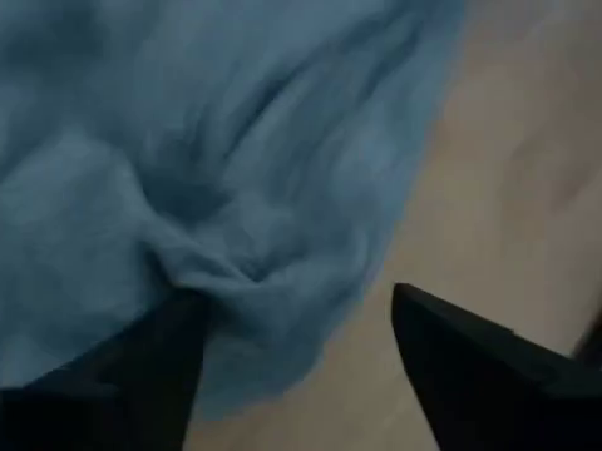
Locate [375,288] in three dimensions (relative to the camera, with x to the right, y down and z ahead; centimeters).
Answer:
(3.4, 2.9, 19.1)

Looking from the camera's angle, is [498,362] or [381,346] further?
[381,346]

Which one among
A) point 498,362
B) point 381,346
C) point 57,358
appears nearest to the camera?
point 498,362

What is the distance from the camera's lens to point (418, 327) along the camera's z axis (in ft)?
0.285

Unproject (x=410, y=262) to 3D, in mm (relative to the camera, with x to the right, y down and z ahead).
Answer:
(52, 18, 200)

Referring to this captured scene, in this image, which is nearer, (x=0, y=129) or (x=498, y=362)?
(x=498, y=362)

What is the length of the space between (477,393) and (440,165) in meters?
0.163

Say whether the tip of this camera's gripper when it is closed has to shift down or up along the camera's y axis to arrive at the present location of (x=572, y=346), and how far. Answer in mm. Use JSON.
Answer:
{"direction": "down", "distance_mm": 47}

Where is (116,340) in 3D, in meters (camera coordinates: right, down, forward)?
(-0.033, 0.020, 0.069)

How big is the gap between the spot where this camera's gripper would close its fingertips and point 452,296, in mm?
123

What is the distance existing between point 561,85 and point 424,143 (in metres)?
0.115

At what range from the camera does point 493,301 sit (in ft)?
0.715

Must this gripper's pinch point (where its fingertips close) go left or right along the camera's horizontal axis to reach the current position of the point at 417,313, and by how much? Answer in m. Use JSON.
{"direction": "right", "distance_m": 0.024}

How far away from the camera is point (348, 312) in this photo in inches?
7.11

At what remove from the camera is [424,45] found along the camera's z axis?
0.215 m

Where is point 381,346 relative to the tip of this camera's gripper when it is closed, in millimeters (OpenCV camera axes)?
(36, 35, 79)

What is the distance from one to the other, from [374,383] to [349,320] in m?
0.031

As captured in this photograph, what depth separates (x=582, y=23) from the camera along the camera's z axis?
273 millimetres

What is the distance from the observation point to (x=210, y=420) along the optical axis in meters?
0.154

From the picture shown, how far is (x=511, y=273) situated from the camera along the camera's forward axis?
225mm

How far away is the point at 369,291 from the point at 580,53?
0.215m

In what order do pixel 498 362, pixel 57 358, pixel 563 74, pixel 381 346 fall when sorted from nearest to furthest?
pixel 498 362 < pixel 57 358 < pixel 381 346 < pixel 563 74

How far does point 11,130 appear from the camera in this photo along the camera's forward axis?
0.127m

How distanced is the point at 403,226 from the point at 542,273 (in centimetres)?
9.4

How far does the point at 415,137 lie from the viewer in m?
0.208

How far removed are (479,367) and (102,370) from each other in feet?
0.195
